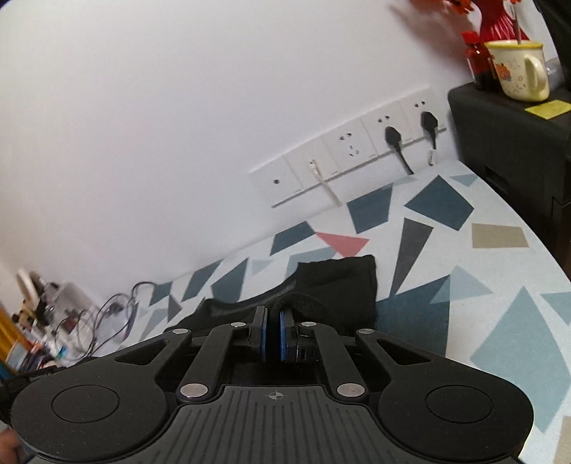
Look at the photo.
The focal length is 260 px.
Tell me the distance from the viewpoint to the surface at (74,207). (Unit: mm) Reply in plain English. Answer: The surface at (74,207) appears at a camera distance of 645 millimetres.
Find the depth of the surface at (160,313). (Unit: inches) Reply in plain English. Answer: The distance from the camera to the surface at (160,313) is 27 inches.
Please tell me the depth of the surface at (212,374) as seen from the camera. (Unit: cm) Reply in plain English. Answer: Seen from the camera, the surface at (212,374) lies at a depth of 6 centimetres.
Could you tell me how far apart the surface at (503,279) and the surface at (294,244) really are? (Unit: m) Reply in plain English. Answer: A string stretched from the surface at (503,279) to the surface at (294,244) would measure 0.39 metres.
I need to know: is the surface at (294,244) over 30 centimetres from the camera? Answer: Yes.
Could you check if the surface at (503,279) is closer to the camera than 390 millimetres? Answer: Yes.
